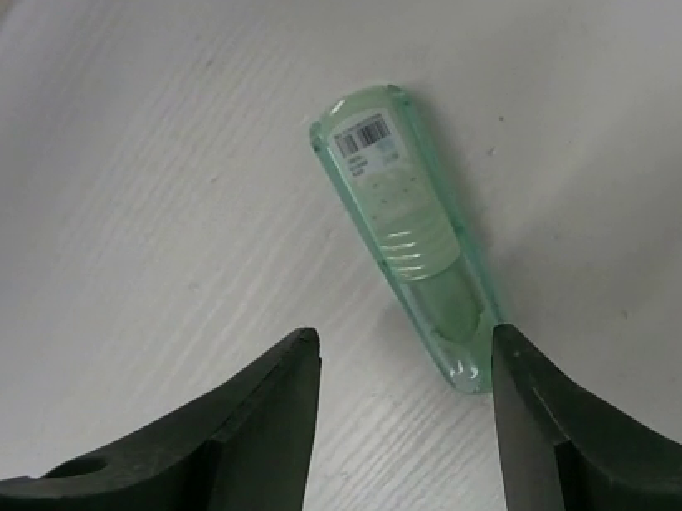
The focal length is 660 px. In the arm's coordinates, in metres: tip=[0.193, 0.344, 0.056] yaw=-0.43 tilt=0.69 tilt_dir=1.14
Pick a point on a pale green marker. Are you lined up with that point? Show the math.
Pale green marker: pixel (402, 213)
Where the gripper would land, going straight down: (408, 317)
Error right in the image: about -0.001 m
Error up in the image: about 0.028 m
Image right, in the arm's axes = (cos(yaw), sin(yaw)) = (cos(-0.43), sin(-0.43)) = (0.909, -0.417)
Image up, in the arm's axes = (-sin(yaw), cos(yaw)) = (0.417, 0.909)
Move = error right * image right + error up * image up = -0.001 * (0.909, -0.417) + 0.028 * (0.417, 0.909) = (0.011, 0.026) m
New position = tip + move = (0.193, 0.344) + (0.011, 0.026) = (0.204, 0.370) m
Length of the move = sqrt(0.011^2 + 0.026^2) = 0.028 m
Lined up (within 0.02 m)? 0.028 >= 0.02, so no
